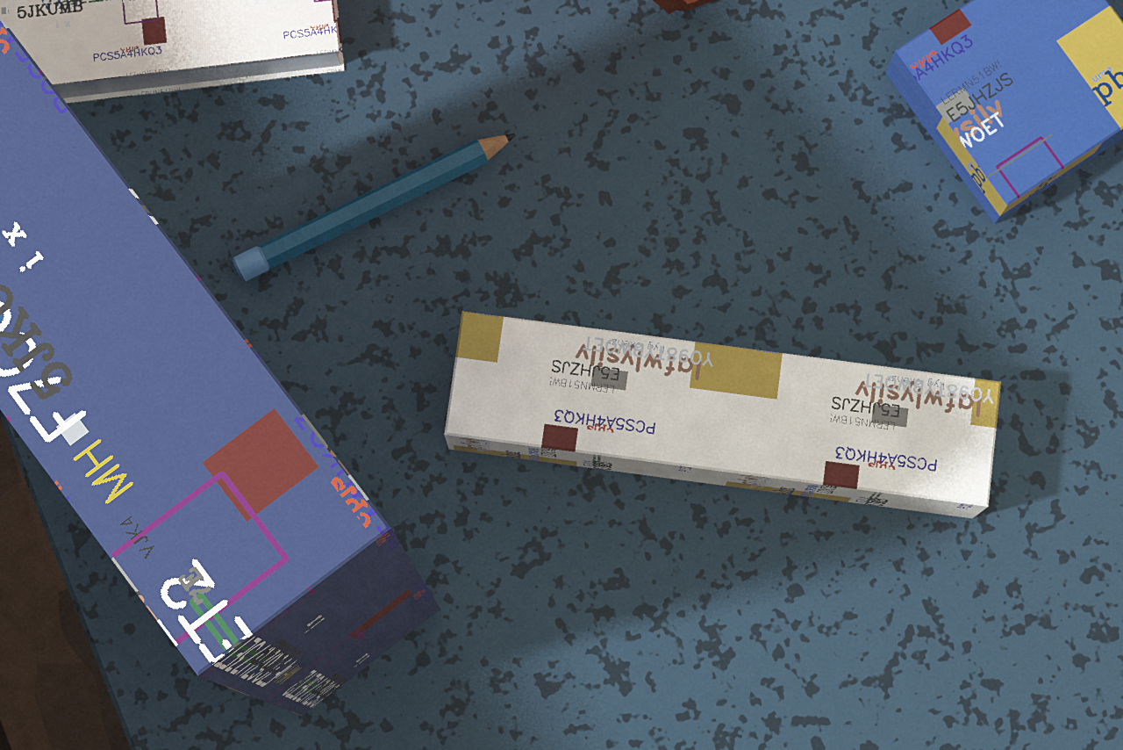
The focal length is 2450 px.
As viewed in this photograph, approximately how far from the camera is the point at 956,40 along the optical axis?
0.894 m

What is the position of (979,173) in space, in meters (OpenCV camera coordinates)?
(0.152, -0.073, 0.890)

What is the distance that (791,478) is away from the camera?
2.816ft

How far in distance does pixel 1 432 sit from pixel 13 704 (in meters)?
0.187

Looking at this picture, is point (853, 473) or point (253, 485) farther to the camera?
point (853, 473)

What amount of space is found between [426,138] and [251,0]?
0.082 meters

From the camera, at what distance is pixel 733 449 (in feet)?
2.822

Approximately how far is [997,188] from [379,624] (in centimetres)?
27.6

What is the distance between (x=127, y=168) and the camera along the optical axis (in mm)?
916

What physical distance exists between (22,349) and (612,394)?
0.889ft

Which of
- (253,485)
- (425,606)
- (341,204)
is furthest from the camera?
(341,204)

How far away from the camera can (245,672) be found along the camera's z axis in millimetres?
684

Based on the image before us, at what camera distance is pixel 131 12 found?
2.955 feet

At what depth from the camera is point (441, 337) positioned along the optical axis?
2.967 feet

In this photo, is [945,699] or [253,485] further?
[945,699]

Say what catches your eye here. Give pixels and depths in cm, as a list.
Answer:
- pencil (368, 206): 90.4 cm

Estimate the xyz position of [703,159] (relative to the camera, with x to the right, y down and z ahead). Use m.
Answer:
(0.053, -0.081, 0.916)

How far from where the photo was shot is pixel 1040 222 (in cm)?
91.1
